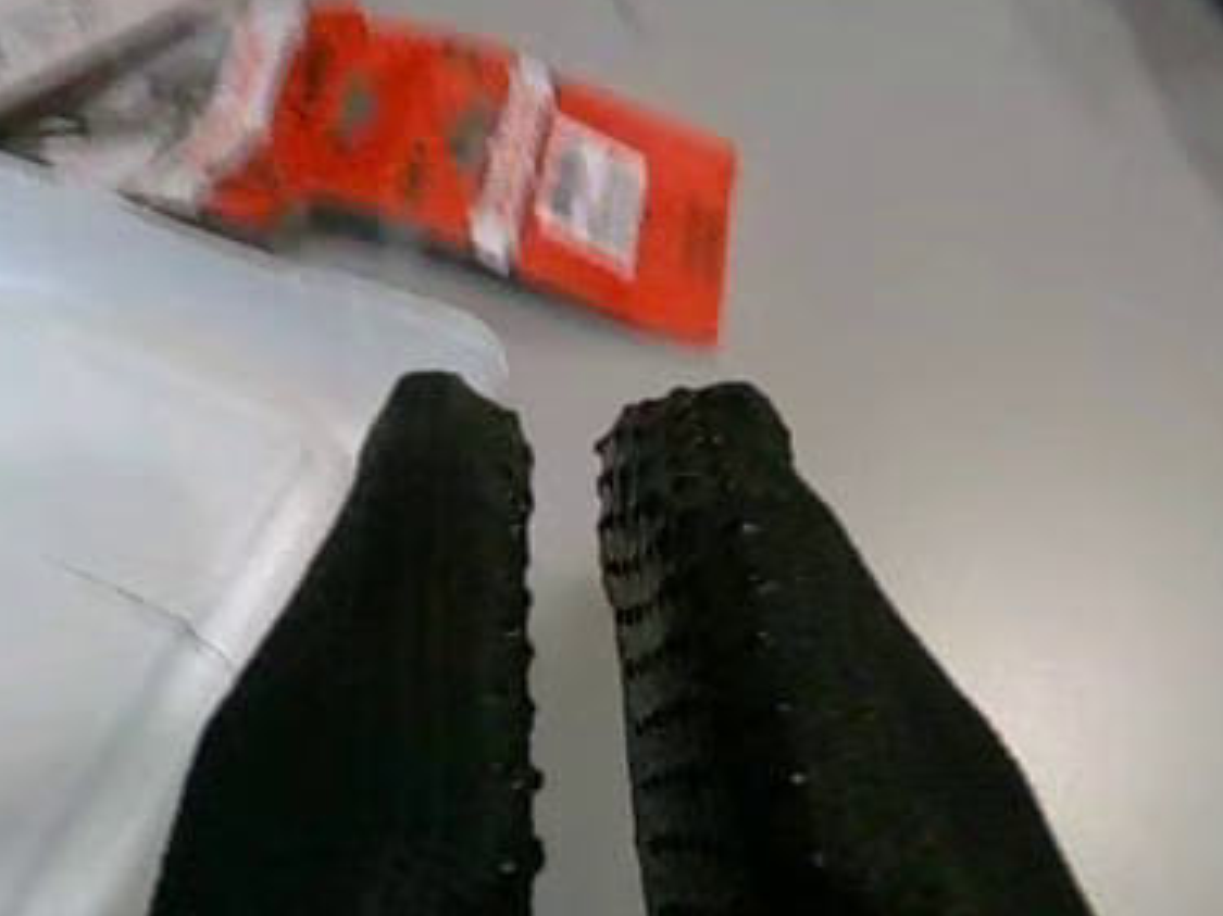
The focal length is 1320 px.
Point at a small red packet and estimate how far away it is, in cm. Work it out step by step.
Position in the image: (582, 197)
Edges: (211, 96), (727, 221)
Span in the image = √((727 − 211)² + (221 − 96)²) = 531 px
Actual span ≈ 9.9 cm
Depth = focal length × actual span / span in the image = 1320 × 9.9 / 531 = 24.6 cm
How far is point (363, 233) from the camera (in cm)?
23.2
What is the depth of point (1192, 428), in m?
0.215
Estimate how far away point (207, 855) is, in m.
0.062
